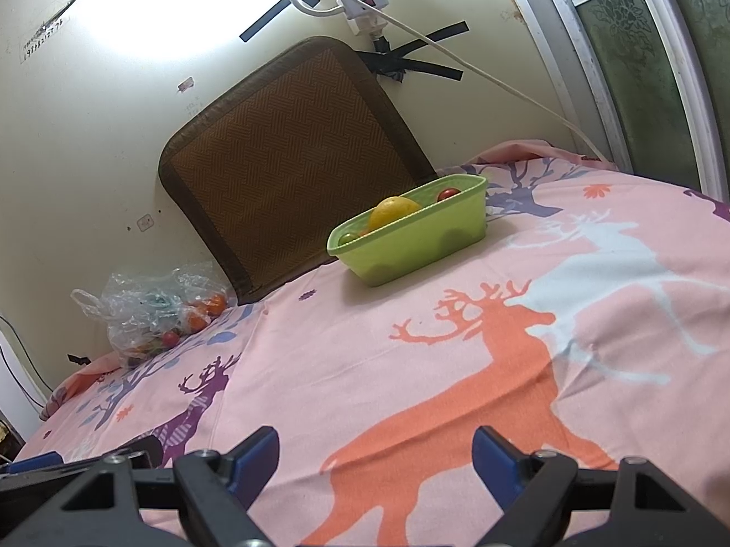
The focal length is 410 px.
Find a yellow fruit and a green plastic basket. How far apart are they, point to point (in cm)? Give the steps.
Yellow fruit: pixel (390, 210), depth ≈ 40.2 cm
Green plastic basket: pixel (433, 232), depth ≈ 38.1 cm
Difference in the image plane ≈ 4.9 cm
Depth difference = 40.2 - 38.1 = 2.1 cm
Distance = sqrt(difference in the image plane^2 + depth difference^2) = sqrt(4.9^2 + 2.1^2) = 5.3 cm
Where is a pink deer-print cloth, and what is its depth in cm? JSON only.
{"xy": [621, 314], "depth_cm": 20.4}
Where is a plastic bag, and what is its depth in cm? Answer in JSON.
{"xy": [148, 314], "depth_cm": 64.1}
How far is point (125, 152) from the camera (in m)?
0.607
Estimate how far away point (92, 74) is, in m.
0.529
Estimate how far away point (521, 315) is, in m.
0.254
